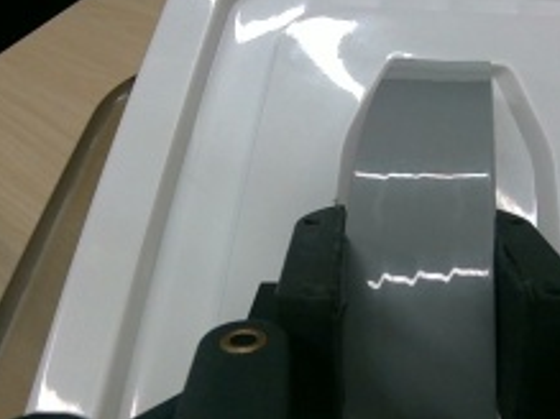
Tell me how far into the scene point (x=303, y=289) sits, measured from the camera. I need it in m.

Approximately 0.074 m.

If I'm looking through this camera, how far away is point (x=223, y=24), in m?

Approximately 0.188 m.

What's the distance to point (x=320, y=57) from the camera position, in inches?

Approximately 6.9 in.

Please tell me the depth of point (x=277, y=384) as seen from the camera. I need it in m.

Approximately 0.062 m.

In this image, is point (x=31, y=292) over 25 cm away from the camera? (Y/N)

Y.

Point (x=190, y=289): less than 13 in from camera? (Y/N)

Y.

